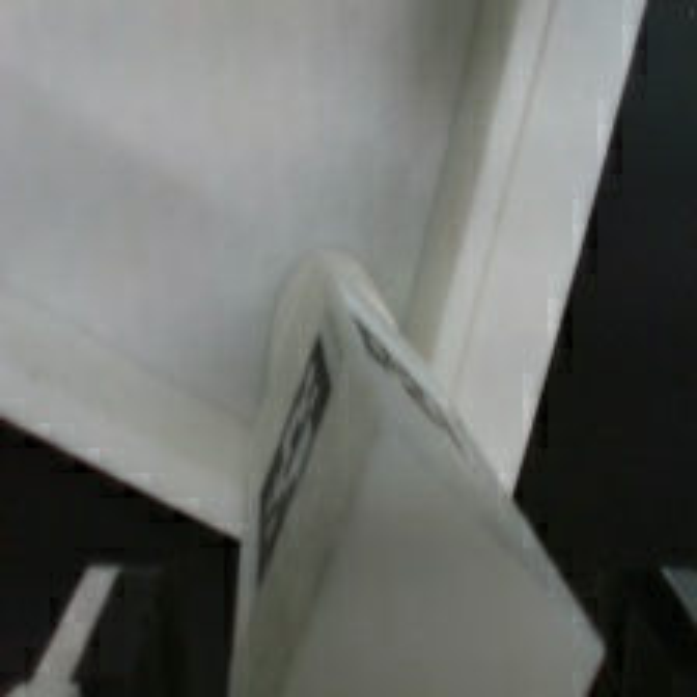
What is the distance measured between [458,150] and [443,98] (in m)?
0.01

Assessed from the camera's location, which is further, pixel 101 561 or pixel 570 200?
pixel 101 561

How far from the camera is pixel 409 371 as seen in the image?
0.09 m

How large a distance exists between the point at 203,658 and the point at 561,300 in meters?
0.12

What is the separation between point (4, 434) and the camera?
130 millimetres

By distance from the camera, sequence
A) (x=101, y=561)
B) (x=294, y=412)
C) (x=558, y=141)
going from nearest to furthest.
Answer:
1. (x=294, y=412)
2. (x=558, y=141)
3. (x=101, y=561)

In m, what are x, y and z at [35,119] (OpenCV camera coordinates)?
(-0.078, -0.031, 0.121)

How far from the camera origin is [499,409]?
12.0cm

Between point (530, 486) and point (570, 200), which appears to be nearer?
point (570, 200)

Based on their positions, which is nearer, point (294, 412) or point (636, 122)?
point (294, 412)

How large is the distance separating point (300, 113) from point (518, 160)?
0.182ft

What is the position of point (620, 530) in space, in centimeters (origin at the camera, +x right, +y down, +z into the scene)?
(8.8, 3.5, 16.2)

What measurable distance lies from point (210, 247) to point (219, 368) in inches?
0.74

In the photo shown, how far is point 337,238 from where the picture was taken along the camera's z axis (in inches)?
5.32

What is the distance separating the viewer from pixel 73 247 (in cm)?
12.6

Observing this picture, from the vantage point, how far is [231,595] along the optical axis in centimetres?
14.5

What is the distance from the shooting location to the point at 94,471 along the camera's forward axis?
0.443 ft

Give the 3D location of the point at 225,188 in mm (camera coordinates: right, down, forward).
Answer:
(-34, -23, 129)

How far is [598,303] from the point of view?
0.490 ft

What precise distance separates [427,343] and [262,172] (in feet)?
0.17

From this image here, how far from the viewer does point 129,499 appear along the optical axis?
137mm

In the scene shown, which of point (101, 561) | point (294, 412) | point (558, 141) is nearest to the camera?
point (294, 412)

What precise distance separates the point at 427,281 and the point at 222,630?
0.08m
